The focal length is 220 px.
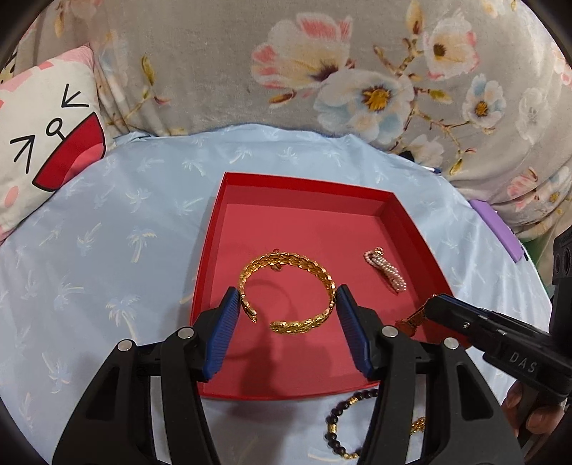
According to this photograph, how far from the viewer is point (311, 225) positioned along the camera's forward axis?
0.28 meters

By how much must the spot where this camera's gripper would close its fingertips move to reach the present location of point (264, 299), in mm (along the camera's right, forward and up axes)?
(-20, 69, -28)

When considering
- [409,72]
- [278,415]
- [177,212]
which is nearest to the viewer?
[278,415]

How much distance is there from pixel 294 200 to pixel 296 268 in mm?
105

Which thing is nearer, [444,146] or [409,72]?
[409,72]

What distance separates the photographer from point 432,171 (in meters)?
0.51

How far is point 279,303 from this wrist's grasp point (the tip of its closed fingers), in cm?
7.7

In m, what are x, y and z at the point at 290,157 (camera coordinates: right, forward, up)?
(0.007, 0.376, 0.134)

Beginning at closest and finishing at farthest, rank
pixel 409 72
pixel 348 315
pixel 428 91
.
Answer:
pixel 348 315 < pixel 409 72 < pixel 428 91

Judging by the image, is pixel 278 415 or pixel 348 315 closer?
pixel 348 315

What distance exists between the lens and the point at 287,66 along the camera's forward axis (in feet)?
1.08

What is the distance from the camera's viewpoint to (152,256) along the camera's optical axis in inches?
8.20

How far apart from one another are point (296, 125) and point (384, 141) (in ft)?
0.73

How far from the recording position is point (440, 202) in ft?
1.26

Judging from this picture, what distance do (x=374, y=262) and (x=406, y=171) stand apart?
28.7 centimetres

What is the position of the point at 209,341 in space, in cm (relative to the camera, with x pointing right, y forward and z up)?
(-3.0, 7.4, -4.2)

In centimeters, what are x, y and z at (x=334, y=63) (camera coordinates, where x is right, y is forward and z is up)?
(9.1, 32.0, 32.0)

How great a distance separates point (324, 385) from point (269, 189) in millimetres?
232

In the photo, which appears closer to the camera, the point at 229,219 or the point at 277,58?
the point at 229,219

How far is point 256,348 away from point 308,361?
46mm

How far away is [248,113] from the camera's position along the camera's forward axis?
41.3 cm

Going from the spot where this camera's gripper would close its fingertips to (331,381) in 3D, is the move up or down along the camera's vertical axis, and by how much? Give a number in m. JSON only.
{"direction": "down", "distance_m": 0.091}

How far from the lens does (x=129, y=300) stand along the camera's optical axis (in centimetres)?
16.6

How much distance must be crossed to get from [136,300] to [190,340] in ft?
0.48

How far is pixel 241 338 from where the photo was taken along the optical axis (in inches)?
6.67

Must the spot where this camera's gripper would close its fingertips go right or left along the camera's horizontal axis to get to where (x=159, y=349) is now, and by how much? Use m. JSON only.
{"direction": "left", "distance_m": 0.050}

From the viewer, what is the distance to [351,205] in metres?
0.31
